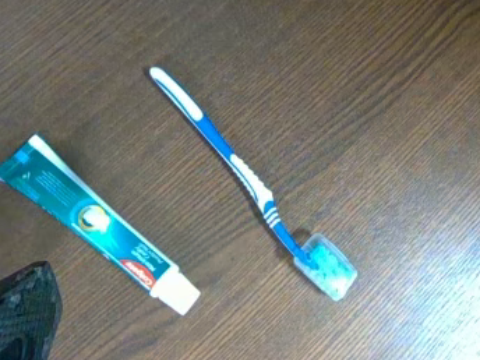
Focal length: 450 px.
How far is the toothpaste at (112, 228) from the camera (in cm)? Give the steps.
Physical size ≈ 14.5 cm
Endpoints: (14, 154), (198, 294)
Size in the image = √((198 - 14)² + (294 - 154)²) = 231 px
Depth = focal length × physical size / size in the image = 450 × 14.5 / 231 = 28.2 cm
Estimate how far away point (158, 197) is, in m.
0.290
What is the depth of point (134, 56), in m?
0.313
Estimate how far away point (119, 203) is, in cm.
28.7
